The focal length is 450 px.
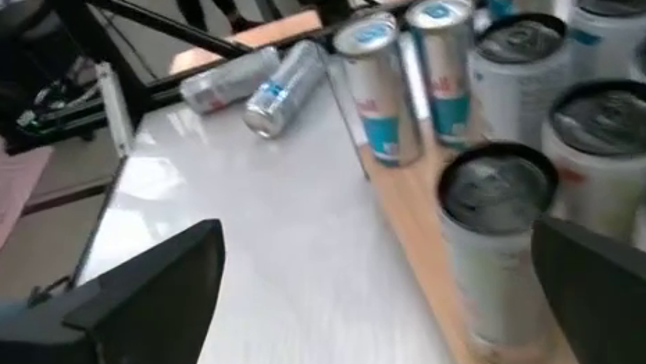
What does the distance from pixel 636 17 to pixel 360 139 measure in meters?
0.337

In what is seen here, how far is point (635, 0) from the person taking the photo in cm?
25.8

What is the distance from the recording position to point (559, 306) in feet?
0.318

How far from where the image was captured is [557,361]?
0.923ft

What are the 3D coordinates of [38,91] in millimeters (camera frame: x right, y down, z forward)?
(-1616, -518, 2593)

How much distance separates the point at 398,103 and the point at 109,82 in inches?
20.60

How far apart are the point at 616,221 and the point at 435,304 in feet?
0.501

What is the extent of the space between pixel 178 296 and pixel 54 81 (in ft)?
10.010

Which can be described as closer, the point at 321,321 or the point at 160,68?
the point at 321,321

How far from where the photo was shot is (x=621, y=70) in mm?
267

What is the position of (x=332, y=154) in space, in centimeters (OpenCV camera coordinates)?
(1.2, -3.4, 55.9)

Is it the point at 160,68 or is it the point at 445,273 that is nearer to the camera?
the point at 445,273

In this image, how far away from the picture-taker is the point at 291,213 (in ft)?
1.685

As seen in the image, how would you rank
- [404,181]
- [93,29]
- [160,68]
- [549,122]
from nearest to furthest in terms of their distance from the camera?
[549,122], [404,181], [93,29], [160,68]

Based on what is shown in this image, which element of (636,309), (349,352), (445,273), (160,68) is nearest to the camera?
(636,309)

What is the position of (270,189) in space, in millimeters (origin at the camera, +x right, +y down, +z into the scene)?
(-63, 9, 553)

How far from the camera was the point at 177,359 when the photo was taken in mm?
83

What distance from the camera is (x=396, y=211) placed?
1.336 ft

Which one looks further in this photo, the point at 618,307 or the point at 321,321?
the point at 321,321

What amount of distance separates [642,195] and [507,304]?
0.261 ft

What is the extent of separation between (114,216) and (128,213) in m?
0.021

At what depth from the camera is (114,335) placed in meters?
0.064

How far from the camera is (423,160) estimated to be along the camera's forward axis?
0.437m
